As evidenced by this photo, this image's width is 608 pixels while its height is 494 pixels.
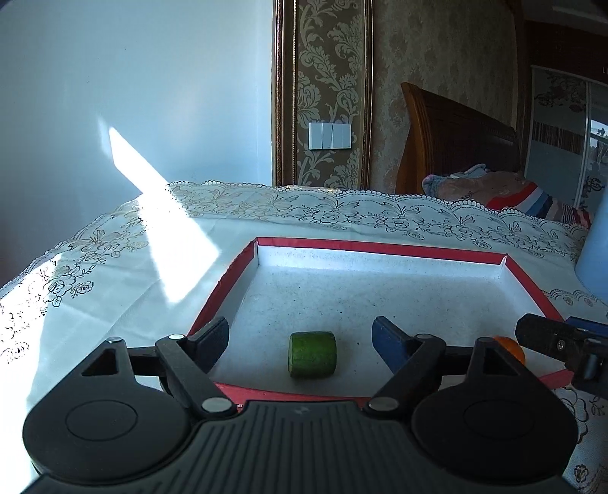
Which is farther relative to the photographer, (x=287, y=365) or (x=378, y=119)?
(x=378, y=119)

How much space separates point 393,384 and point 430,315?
0.203 meters

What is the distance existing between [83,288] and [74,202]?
0.548m

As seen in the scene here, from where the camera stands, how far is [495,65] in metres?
1.402

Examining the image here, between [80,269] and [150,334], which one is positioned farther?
[80,269]

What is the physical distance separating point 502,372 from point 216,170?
0.844 metres

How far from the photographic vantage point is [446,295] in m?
0.272

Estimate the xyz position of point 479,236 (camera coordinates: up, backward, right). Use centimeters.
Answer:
(2.9, -41.7, 30.5)

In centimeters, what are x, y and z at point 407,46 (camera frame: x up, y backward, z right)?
(91.2, -94.8, 47.2)

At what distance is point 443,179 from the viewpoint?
1081mm

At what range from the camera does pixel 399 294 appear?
276 millimetres

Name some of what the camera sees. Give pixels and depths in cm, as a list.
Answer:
- wooden headboard [456, 144]: 119.8 cm

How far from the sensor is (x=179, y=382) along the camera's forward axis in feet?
0.224

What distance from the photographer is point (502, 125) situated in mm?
1637

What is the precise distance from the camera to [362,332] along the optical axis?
231mm

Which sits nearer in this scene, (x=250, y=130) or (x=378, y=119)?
(x=250, y=130)

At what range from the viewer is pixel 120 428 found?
0.144ft

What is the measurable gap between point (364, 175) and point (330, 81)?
0.381 m
